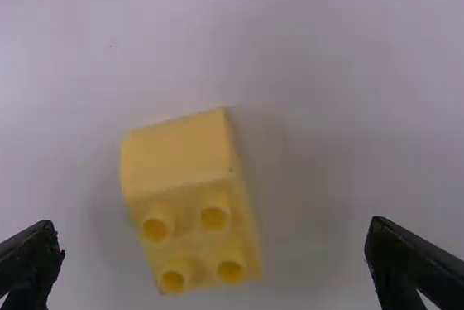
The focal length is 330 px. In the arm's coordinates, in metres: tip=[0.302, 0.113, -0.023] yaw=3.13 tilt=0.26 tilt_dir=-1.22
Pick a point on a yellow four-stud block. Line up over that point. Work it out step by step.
Yellow four-stud block: at (180, 155)
Where the gripper would land: (212, 237)
Error right in the image ≈ -0.008 m
Error up in the image ≈ 0.026 m
Image right, in the arm's axes = (cos(yaw), sin(yaw)) = (cos(3.13), sin(3.13)) = (-1.000, 0.012)
Image up, in the arm's axes = (-sin(yaw), cos(yaw)) = (-0.012, -1.000)
Move = error right * image right + error up * image up = -0.008 * (-1.000, 0.012) + 0.026 * (-0.012, -1.000) = (0.008, -0.026) m
New position = tip + move = (0.302, 0.113) + (0.008, -0.026) = (0.310, 0.087) m
Distance to move = sqrt(0.008^2 + (-0.026)^2) = 0.027 m
Lined up to begin with (within 0.02 m)? 0.027 >= 0.02, so no
